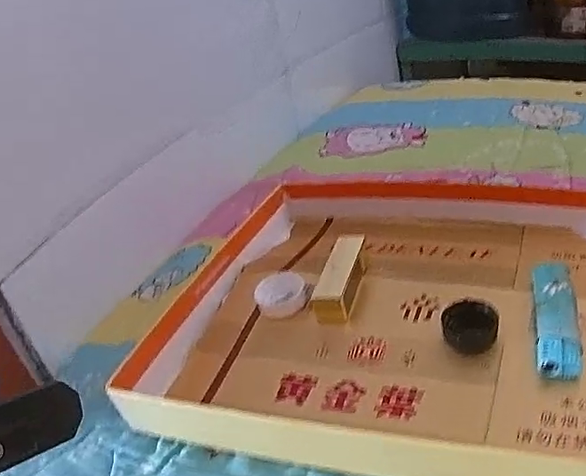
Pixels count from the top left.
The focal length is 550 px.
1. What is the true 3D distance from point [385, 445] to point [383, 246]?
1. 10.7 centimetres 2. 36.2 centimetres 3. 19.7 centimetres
3.
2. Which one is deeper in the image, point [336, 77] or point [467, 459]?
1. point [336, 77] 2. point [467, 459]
1.
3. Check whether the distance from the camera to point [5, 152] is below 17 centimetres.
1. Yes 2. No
2.
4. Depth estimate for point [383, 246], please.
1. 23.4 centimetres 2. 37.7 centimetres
2.
